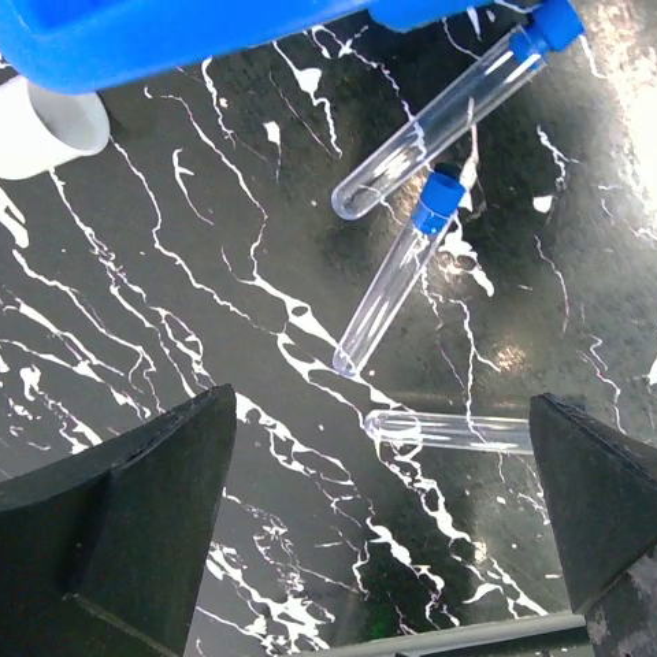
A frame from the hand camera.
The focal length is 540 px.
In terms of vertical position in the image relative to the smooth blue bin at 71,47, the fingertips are further down.
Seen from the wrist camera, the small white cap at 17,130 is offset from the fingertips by 0.11 m to the left.
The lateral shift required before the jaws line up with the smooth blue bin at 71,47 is 0.05 m to the left.
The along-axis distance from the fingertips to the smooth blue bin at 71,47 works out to 0.01 m.
